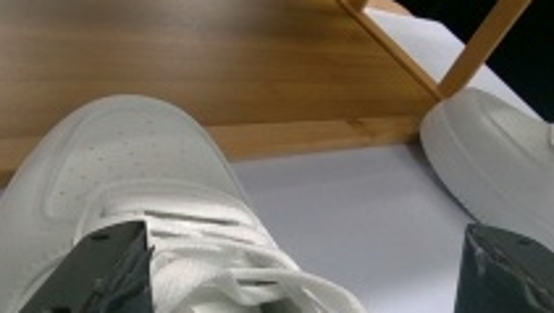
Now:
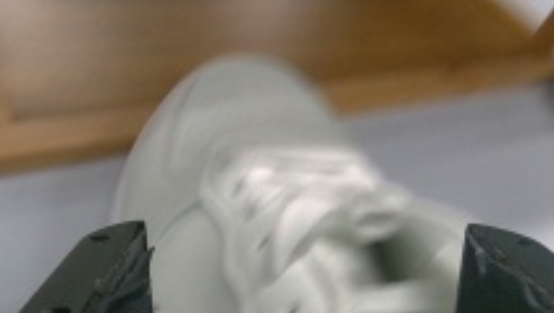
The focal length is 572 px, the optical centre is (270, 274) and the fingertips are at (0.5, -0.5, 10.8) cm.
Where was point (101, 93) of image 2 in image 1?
out of view
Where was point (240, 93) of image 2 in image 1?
[134, 131]
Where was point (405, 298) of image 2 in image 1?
out of view
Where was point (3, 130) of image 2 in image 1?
out of view
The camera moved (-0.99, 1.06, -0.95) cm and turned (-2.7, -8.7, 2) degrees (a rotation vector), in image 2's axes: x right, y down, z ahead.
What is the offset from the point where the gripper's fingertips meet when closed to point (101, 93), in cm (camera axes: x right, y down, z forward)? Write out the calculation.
In image 1: out of view, so can't triangulate
Estimated depth ≈ 28.0 cm
Right of the camera = (x - centre x) × depth / focal length = (101 - 270) × 28.0 / 572 = -8.3 cm
Down from the camera = (y - centre y) × depth / focal length = (93 - 274) × 28.0 / 572 = -8.9 cm
From the fingertips = (right, down, depth) - fingertips = (-8.3, -8.9, 28.0) - (0.5, -0.5, 10.8) = (-8.8, -8.4, 17.2) cm
Between the fingers? no
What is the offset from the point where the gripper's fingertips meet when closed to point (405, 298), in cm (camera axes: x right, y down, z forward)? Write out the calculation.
In image 1: out of view, so can't triangulate
Estimated depth ≈ 15.2 cm
Right of the camera = (x - centre x) × depth / focal length = (405 - 270) × 15.2 / 572 = 3.6 cm
Down from the camera = (y - centre y) × depth / focal length = (298 - 274) × 15.2 / 572 = 0.6 cm
From the fingertips = (right, down, depth) - fingertips = (3.6, 0.6, 15.2) - (0.5, -0.5, 10.8) = (3.1, 1.1, 4.4) cm
Between the fingers? no
